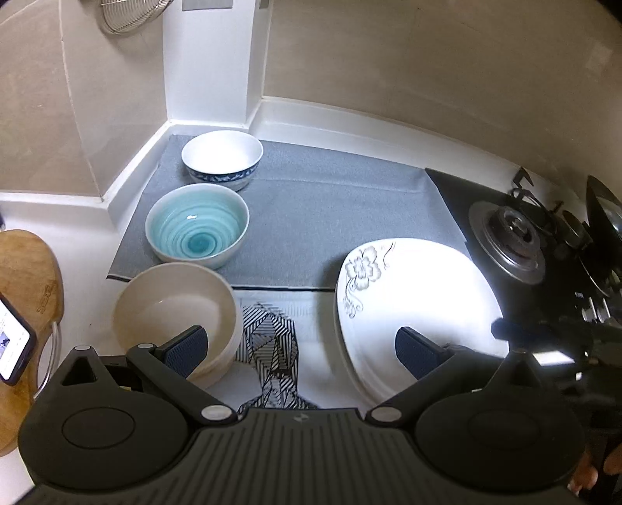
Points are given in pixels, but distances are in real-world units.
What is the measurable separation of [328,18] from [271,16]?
104 millimetres

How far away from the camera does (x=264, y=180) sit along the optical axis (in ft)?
1.426

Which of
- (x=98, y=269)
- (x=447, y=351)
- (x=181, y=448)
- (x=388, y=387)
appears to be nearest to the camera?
(x=181, y=448)

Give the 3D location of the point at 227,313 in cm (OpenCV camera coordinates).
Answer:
(-6.9, 4.6, 26.0)

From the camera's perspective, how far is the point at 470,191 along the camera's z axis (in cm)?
52.7

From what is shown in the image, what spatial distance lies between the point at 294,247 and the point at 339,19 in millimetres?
432

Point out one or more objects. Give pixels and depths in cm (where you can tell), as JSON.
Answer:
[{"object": "wooden board", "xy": [23, 295]}, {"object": "grey mat", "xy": [331, 210], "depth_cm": 41.7}, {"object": "black-and-white patterned cloth", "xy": [272, 342], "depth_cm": 28.3}, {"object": "teal spiral bowl", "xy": [197, 226], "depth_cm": 35.7}]

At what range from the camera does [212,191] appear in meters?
0.345

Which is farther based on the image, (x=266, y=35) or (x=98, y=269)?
(x=266, y=35)

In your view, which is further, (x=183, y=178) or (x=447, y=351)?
(x=183, y=178)

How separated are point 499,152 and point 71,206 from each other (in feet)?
2.867

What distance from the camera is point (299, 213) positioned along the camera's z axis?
40.3cm

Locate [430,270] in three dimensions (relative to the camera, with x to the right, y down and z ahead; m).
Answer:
(0.160, 0.010, 0.341)

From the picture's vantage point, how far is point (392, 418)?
59mm

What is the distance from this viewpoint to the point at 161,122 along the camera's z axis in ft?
1.353

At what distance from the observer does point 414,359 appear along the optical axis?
119 mm

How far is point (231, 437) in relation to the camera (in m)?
0.052

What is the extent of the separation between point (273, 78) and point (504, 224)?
513 mm
